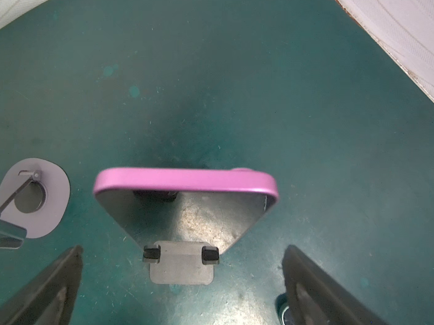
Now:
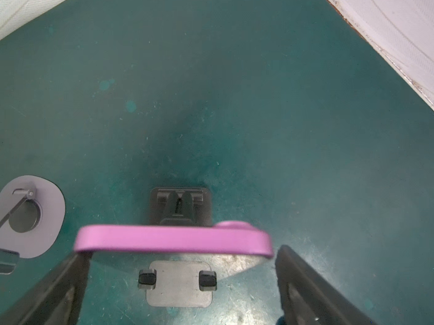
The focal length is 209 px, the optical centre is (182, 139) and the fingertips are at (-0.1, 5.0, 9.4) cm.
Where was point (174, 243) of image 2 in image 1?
[188, 182]
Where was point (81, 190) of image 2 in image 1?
[85, 172]
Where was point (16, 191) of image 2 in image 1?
[21, 172]
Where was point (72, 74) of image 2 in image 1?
[76, 60]
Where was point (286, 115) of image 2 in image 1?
[286, 102]
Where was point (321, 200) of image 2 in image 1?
[319, 183]
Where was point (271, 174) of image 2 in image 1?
[271, 158]
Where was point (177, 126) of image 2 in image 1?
[180, 111]
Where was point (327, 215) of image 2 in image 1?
[326, 197]
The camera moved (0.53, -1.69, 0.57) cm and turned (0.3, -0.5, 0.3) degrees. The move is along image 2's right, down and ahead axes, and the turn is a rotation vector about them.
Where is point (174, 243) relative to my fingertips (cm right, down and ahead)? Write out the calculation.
Same point in image 1: (188, 182)
Lens distortion: small
Corrected for the turn = (188, 182) rotated by (-0.3, 0.5, -0.3) degrees = (190, 183)
Disparity in y = 183 - 243 = -60 px
Pixels from centre = 183 - 139 = 44 px
Depth = (focal length * move down - pixels from centre * move ahead) / disparity = (209 * (-1.69) - 44 * 0.57) / (-60) = (-353.21 - 25.08) / (-60) = -378.29 / (-60) = 6.3 cm
Right of the camera = (x - centre x) * depth / focal length = (174 - 182) * 6.3 / 209 = -0.2 cm
Down from the camera = (y - centre y) * depth / focal length = (243 - 139) * 6.3 / 209 = 3.1 cm
Offset = (right, down, depth) - fingertips = (-0.2, 3.1, 6.3) - (-0.1, 5.0, 9.4) = (-0.1, -1.9, -3.1) cm
Between the fingers? no
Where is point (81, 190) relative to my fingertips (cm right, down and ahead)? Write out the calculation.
Same point in image 1: (85, 172)
Lens distortion: small, but non-square pixels can throw off triangulation
Depth ~ 24.6 cm
Right of the camera ~ -12.0 cm
Down from the camera ~ 5.6 cm
Offset = (right, down, depth) - fingertips = (-12.0, 5.6, 24.6) - (-0.1, 5.0, 9.4) = (-11.9, 0.6, 15.2) cm
Between the fingers? no
